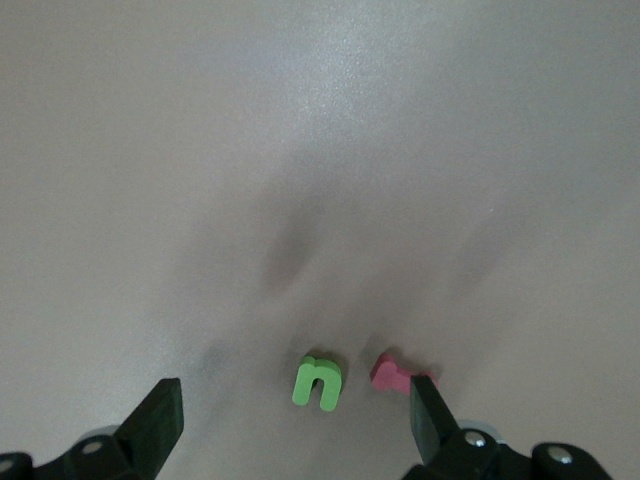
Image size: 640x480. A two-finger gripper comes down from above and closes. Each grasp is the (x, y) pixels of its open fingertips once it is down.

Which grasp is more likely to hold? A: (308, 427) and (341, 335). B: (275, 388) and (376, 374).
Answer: A

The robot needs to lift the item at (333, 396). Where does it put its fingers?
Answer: [[285, 403], [348, 357]]

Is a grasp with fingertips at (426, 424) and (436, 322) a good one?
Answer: No

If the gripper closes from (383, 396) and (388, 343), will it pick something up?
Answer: Yes

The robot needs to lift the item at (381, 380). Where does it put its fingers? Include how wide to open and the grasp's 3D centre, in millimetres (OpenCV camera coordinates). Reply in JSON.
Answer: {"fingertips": [[379, 420], [395, 317]], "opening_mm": 59, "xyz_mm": [34, 67, 201]}

